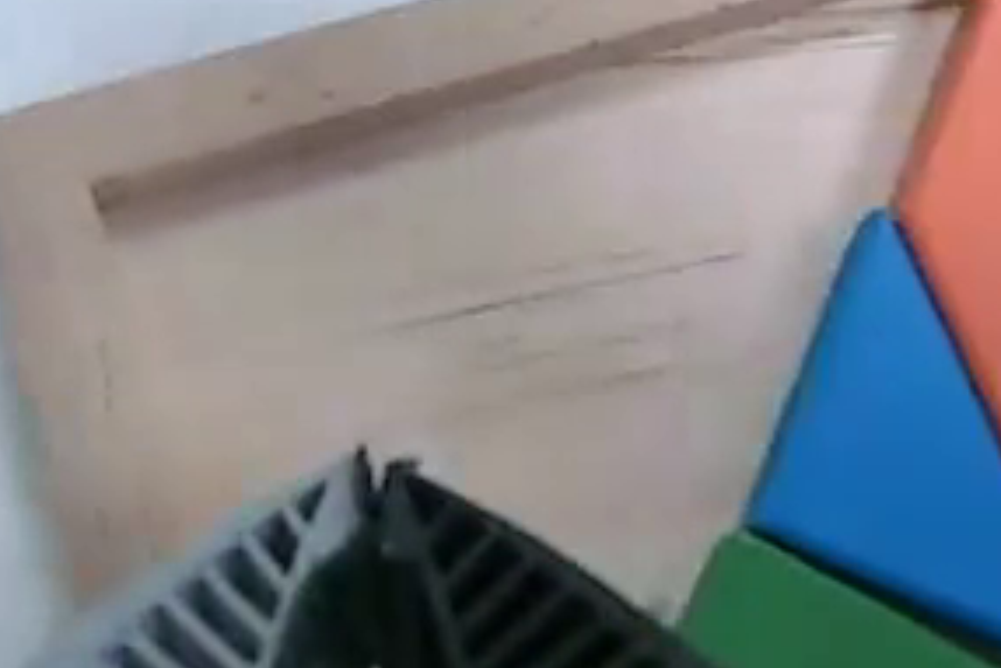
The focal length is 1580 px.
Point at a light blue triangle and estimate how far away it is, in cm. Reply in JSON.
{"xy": [890, 487], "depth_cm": 14.7}
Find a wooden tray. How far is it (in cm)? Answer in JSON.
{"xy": [509, 229], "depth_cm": 16.2}
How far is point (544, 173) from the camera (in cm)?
16.4
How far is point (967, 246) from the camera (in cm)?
15.4
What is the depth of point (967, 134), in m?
0.16
